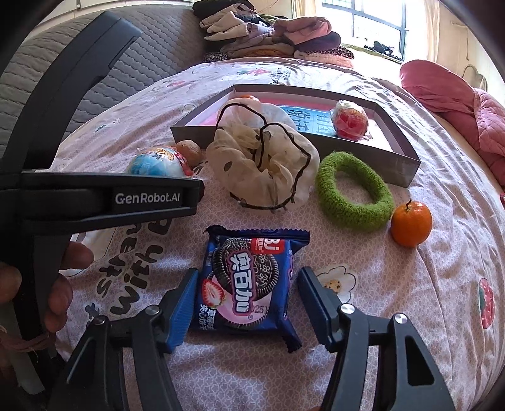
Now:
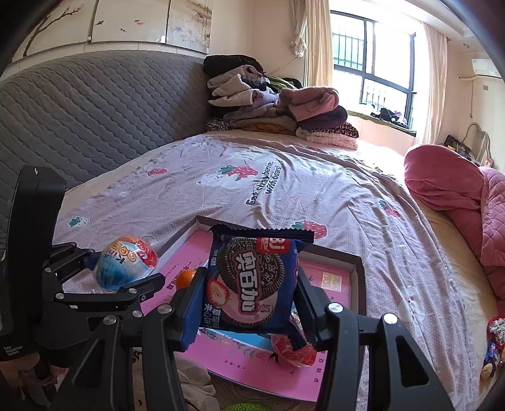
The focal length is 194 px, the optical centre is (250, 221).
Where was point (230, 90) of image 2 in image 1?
[225, 25]
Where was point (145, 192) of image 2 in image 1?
[171, 93]
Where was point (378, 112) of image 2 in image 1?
[371, 45]
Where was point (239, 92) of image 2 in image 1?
[233, 26]
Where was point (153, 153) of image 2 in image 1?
[163, 80]
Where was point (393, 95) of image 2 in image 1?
[386, 31]
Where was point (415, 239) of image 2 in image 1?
[418, 116]
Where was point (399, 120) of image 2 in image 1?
[394, 53]
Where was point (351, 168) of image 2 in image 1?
[352, 74]
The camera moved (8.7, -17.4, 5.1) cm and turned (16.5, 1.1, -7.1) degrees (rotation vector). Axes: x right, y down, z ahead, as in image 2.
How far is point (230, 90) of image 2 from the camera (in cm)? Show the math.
In image 1: (225, 25)
Lens distortion: too large to triangulate
Depth by eye ≈ 102.8 cm
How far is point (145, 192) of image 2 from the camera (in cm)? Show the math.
In image 1: (171, 93)
Lens distortion: too large to triangulate
Depth by eye ≈ 46.4 cm
